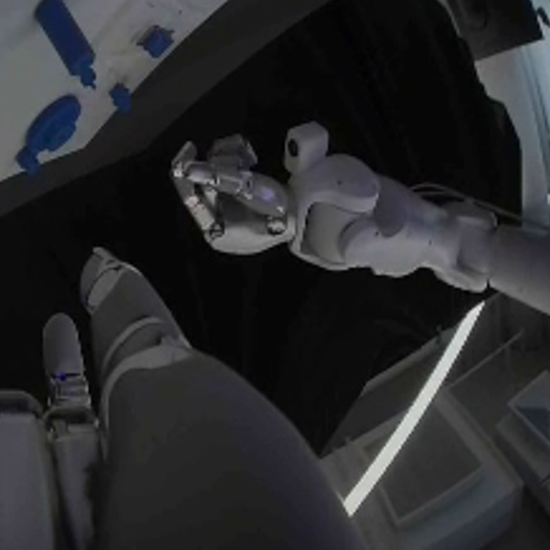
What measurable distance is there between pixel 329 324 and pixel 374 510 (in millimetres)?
1545

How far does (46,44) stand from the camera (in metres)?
0.172

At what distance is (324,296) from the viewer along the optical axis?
1246mm

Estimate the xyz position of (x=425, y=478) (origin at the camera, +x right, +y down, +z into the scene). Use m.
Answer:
(1.198, 1.082, 2.334)

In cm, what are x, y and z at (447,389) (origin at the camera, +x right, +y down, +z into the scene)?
(155.9, 67.9, 287.8)

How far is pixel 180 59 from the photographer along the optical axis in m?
0.444

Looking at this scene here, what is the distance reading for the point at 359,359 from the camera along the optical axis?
1.417m

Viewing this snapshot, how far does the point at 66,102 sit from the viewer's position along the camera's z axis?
27.1cm

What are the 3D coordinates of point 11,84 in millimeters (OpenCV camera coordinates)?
(-155, -114, 172)

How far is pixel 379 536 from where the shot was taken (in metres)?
2.057

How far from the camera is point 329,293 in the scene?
125.7 centimetres

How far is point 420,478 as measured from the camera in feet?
7.666

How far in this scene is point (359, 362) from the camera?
1418 mm

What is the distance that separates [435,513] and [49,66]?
272.5 centimetres
